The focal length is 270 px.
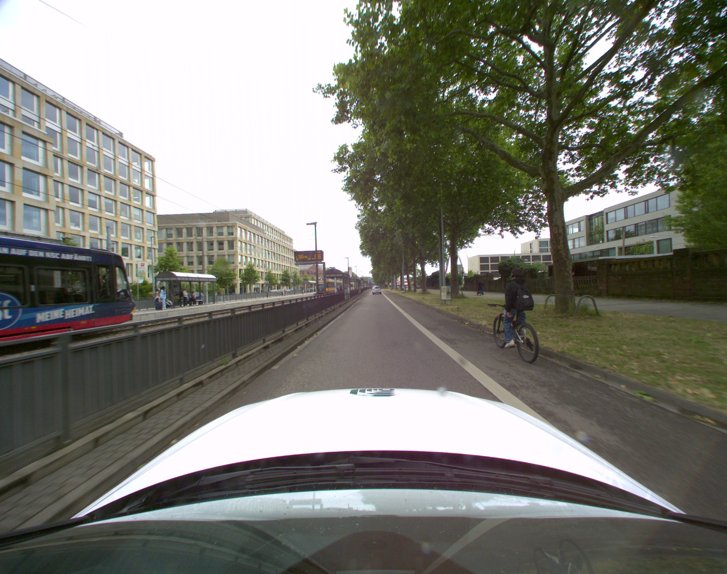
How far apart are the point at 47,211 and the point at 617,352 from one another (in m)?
48.2

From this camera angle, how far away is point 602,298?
54.8 feet

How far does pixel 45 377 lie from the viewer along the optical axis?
7.35 feet

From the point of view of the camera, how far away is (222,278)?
168ft

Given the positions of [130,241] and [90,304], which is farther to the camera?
[130,241]

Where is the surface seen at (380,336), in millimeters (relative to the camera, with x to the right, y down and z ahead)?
(351, 1527, 8216)

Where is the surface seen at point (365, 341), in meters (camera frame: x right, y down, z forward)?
(-0.09, 1.53, 7.55)

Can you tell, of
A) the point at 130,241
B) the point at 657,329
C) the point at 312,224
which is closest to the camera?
the point at 657,329

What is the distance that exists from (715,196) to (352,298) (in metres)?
30.9

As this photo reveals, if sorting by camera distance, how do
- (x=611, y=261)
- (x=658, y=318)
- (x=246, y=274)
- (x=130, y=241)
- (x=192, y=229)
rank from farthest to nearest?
(x=192, y=229)
(x=246, y=274)
(x=130, y=241)
(x=611, y=261)
(x=658, y=318)

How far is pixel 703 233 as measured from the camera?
21.8 m

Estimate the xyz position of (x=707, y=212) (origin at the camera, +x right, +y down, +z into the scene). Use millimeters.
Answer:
(25765, -5447, 20686)

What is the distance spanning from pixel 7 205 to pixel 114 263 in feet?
99.2

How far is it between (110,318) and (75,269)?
2.28 metres

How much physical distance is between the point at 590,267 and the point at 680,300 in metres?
8.09

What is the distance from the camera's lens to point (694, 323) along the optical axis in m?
7.43

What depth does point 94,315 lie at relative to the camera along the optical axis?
10.2m

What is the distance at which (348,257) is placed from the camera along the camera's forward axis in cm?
3095

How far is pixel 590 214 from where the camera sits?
62846 millimetres

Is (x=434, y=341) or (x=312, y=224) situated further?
(x=312, y=224)

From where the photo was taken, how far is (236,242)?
70538 mm

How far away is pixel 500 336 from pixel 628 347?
2.29 m

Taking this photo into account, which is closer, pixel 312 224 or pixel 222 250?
pixel 312 224
